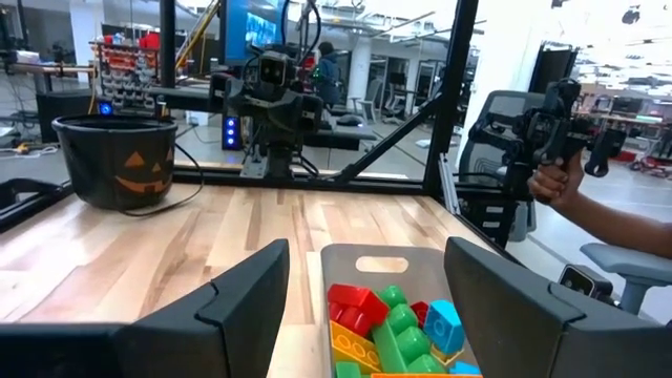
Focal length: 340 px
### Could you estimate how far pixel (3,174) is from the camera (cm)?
About 264.5cm

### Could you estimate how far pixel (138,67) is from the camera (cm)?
About 444.1cm

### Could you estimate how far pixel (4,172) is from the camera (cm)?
About 266.9cm

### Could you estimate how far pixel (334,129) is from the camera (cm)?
About 119.5cm

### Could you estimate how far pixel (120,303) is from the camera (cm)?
About 34.7cm

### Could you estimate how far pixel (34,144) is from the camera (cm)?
About 329.5cm

